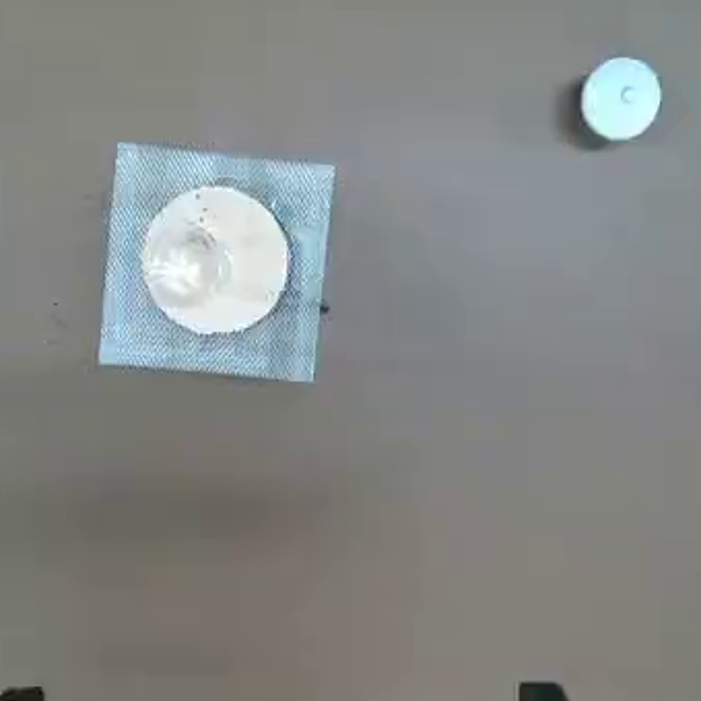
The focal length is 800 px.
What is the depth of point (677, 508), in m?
0.605
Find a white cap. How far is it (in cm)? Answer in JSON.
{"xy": [623, 91], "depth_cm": 52.3}
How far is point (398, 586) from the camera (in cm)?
62.0
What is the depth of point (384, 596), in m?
0.621
